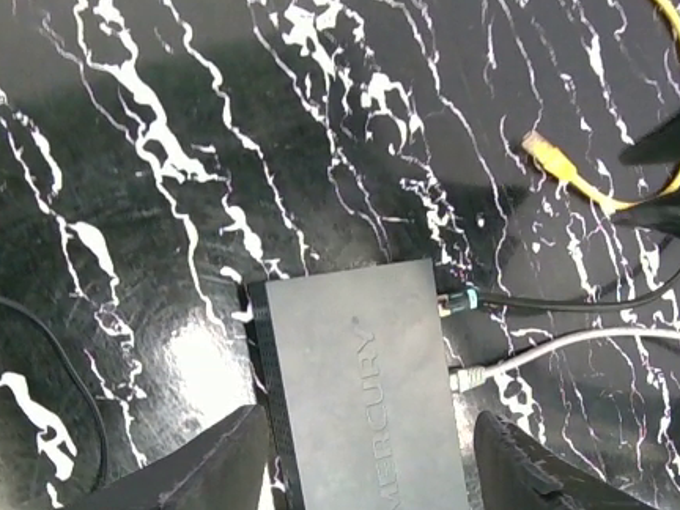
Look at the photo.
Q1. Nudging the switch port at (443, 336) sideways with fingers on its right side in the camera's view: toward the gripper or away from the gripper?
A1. toward the gripper

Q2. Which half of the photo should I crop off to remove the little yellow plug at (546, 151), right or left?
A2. right

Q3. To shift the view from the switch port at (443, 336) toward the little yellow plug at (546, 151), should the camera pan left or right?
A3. right

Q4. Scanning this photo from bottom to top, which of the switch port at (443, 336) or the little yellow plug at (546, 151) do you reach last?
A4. the little yellow plug

